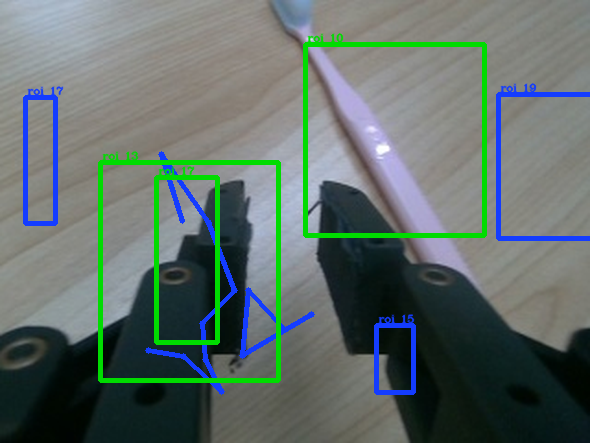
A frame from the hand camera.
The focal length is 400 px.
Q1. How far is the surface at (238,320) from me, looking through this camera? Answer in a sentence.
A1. The scene depth at the surface at (238,320) is 8.2 centimeters.

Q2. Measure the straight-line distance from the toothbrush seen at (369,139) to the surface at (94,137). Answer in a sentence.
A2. The vector from the toothbrush seen at (369,139) to the surface at (94,137) has a length of 10.6 centimeters.

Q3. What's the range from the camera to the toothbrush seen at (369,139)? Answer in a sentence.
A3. The toothbrush seen at (369,139) sits 16.3 centimeters from the camera.

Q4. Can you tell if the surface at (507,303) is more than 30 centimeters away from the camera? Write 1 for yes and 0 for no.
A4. 0

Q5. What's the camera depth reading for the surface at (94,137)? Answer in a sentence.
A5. Along the camera's viewing axis, the surface at (94,137) is 14.3 centimeters out.

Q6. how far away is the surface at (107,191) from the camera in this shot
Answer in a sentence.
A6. The range from the camera to the surface at (107,191) is 13.5 centimeters.

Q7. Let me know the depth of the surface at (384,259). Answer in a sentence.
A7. The estimated depth of the surface at (384,259) from the camera is 8.1 centimeters.

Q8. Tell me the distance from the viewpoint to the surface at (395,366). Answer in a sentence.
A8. The photo places the surface at (395,366) at a depth of 8.0 centimeters.

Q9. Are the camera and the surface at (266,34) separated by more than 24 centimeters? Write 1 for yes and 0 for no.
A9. 0

